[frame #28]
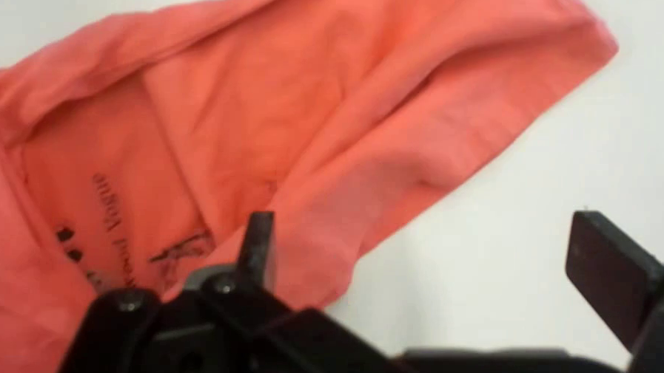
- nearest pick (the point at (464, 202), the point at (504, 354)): The point at (504, 354)
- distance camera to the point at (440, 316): 311mm
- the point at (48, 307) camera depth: 254mm
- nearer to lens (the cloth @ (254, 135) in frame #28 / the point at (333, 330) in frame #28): The point at (333, 330) in frame #28
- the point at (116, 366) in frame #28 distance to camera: 91mm
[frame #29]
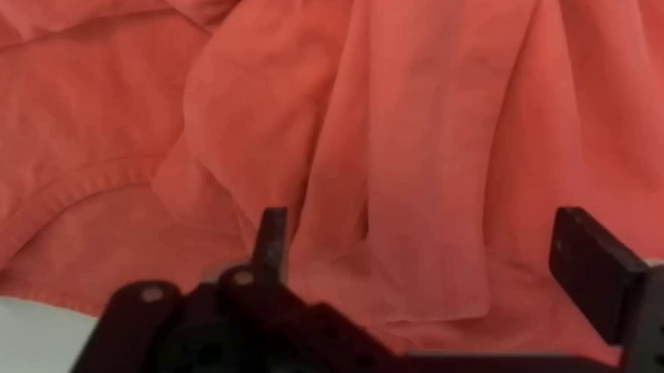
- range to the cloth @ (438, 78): 185mm
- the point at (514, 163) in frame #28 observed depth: 300mm
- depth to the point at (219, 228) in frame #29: 231mm
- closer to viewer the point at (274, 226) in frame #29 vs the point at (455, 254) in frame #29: The point at (274, 226) in frame #29
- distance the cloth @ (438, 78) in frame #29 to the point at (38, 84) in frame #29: 164mm
